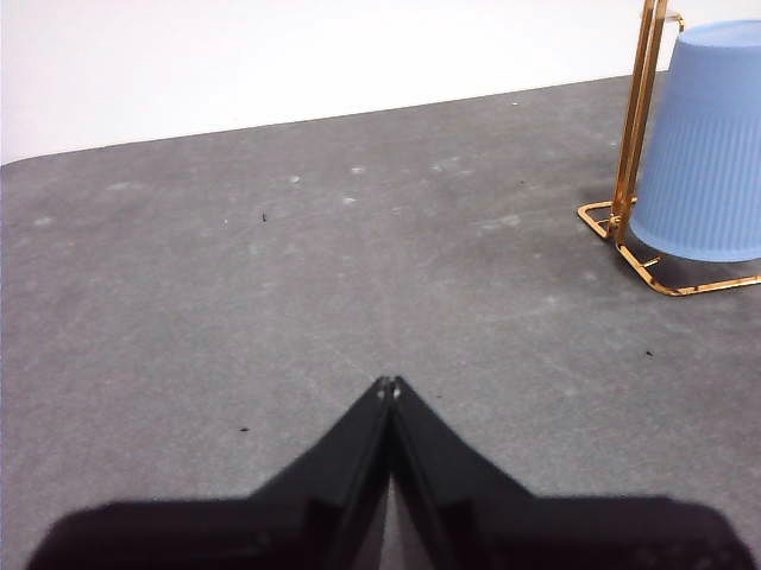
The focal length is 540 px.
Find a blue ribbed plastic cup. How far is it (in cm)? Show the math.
Position in the image: (698, 192)
Edges: (695, 27), (695, 259)
Apparent span = 259 - 27 = 232 px
Real span ≈ 11.9 cm
Depth = focal length × real span / apparent span = 540 × 11.9 / 232 = 27.7 cm
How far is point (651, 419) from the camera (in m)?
0.26
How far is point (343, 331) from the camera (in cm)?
33.0
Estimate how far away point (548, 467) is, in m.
0.24
